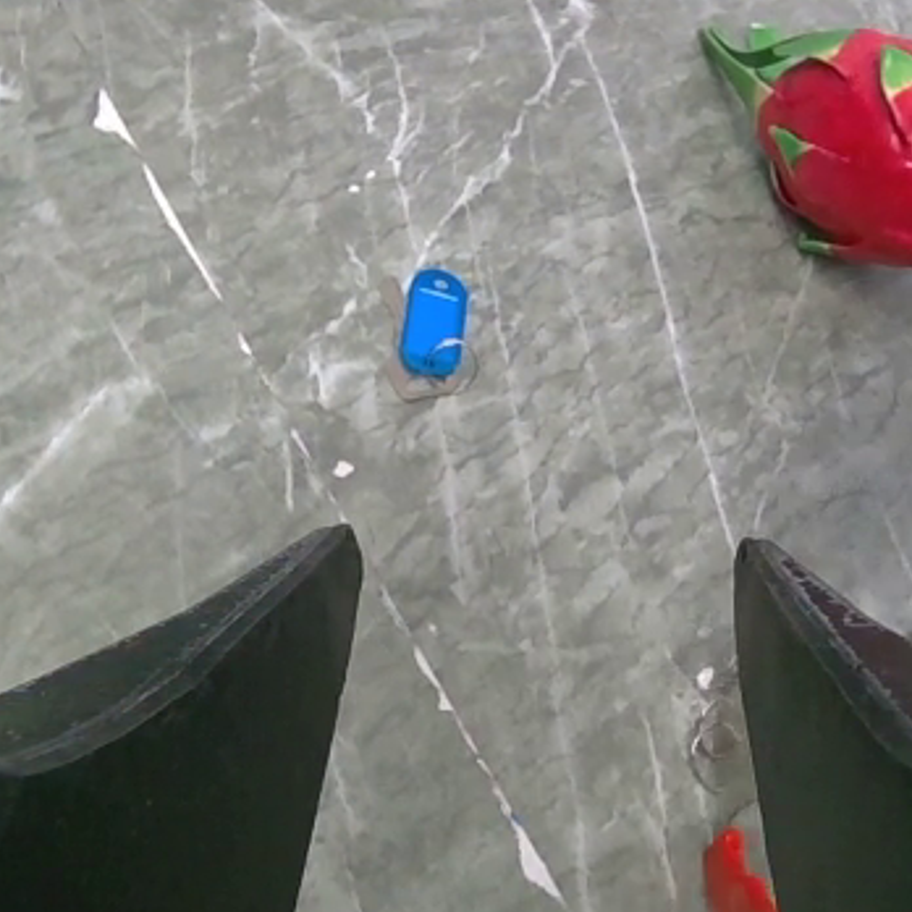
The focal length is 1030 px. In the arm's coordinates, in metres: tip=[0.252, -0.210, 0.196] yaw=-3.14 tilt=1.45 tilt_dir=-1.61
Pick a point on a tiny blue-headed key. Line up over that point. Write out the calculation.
Tiny blue-headed key: at (438, 302)
Where the gripper would land: (341, 809)
Offset right in the image: about 0.009 m
Offset up in the image: about 0.180 m
Image right, in the arm's axes = (cos(yaw), sin(yaw)) = (cos(-3.14), sin(-3.14)) = (-1.000, -0.002)
Image up, in the arm's axes = (-sin(yaw), cos(yaw)) = (0.002, -1.000)
Move = offset right * image right + offset up * image up = 0.009 * (-1.000, -0.002) + 0.180 * (0.002, -1.000) = (-0.009, -0.180) m
Goal = tip + move = (0.252, -0.210) + (-0.009, -0.180) = (0.243, -0.390) m
Length of the move = sqrt((-0.009)^2 + (-0.180)^2) = 0.180 m
Lined up already (within 0.02 m)? 0.180 >= 0.02, so no
